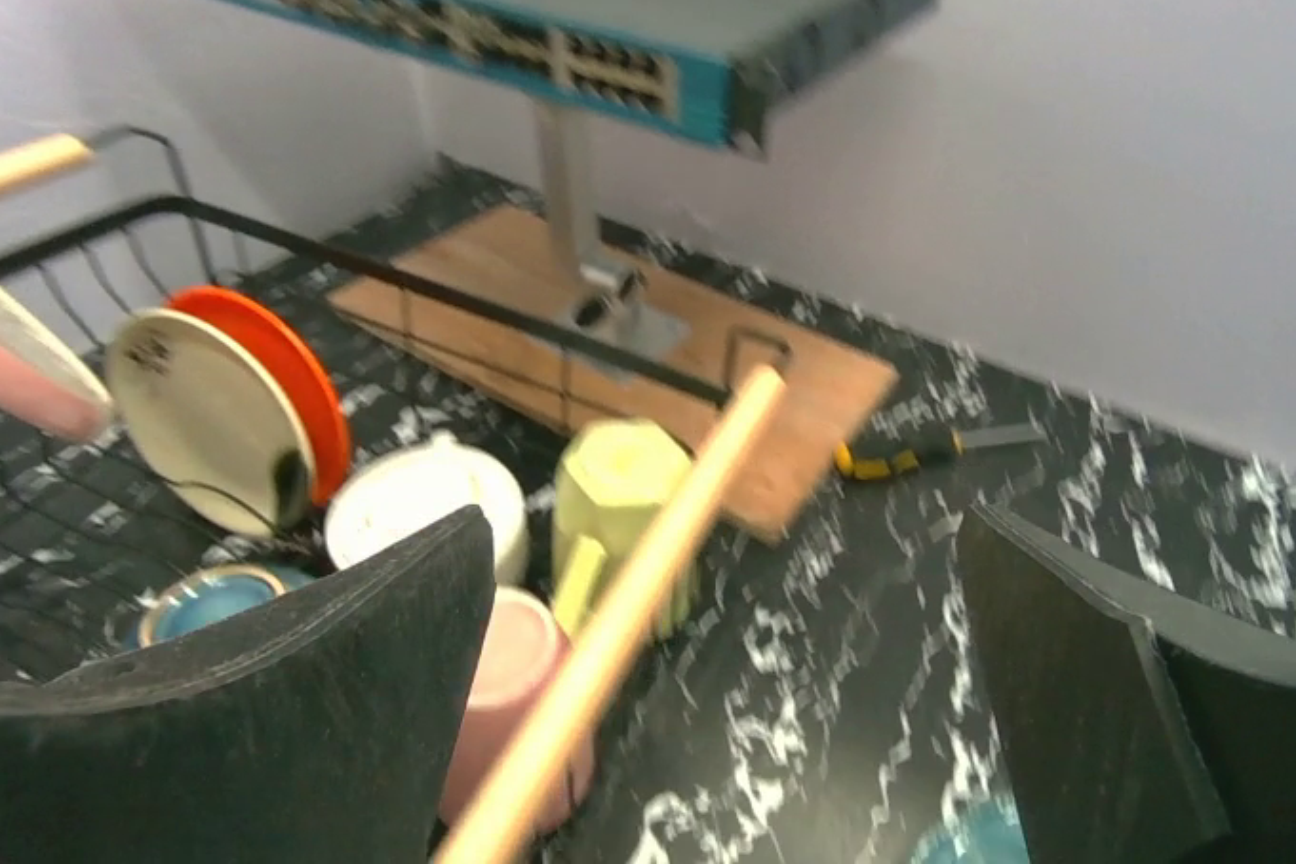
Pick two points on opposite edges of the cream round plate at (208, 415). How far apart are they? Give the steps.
True span ≈ 14.7 cm
Opposite edges: (120, 330), (303, 513)
Apparent span = √((303 − 120)² + (513 − 330)²) = 259 px
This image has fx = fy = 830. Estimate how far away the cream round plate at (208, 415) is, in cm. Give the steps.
Depth = focal length × true span ÷ apparent span = 830 × 14.7 ÷ 259 = 47.1 cm
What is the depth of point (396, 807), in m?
0.105
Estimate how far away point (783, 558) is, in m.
0.560
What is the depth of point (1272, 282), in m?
0.615
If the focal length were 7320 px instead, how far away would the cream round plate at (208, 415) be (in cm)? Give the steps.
Depth = focal length × true span ÷ apparent span = 7320 × 14.7 ÷ 259 = 415.5 cm
